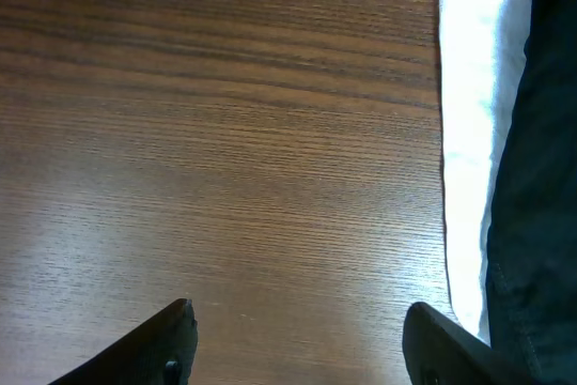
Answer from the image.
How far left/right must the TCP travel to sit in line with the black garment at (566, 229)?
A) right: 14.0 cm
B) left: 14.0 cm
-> A
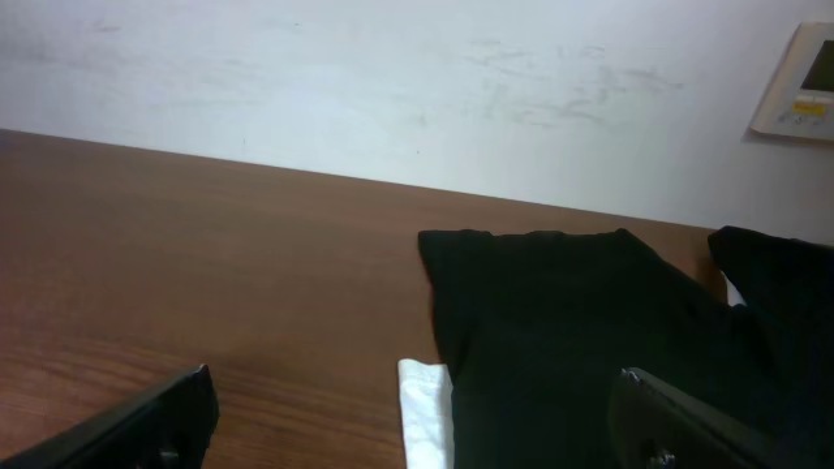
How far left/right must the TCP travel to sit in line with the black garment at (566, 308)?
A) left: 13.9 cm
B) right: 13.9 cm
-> B
